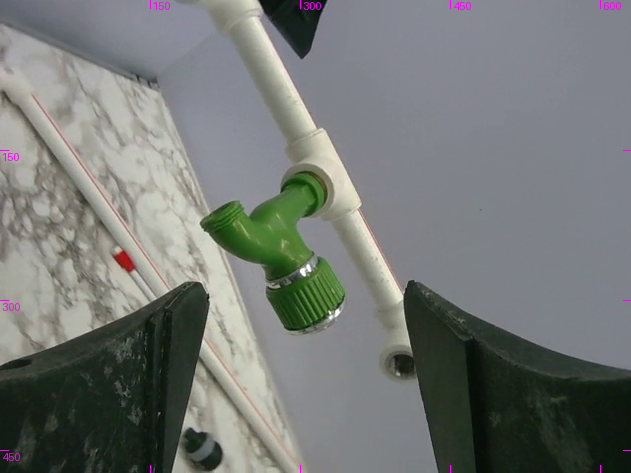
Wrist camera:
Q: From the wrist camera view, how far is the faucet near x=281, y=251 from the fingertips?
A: ~4.6 centimetres
